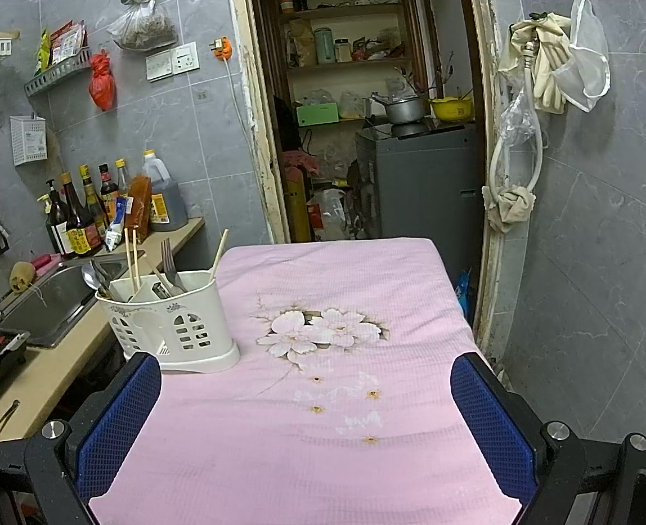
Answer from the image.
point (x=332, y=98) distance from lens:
208.7 centimeters.
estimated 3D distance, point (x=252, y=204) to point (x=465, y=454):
90.8 centimeters.
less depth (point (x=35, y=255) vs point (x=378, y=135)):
Point (x=35, y=255).
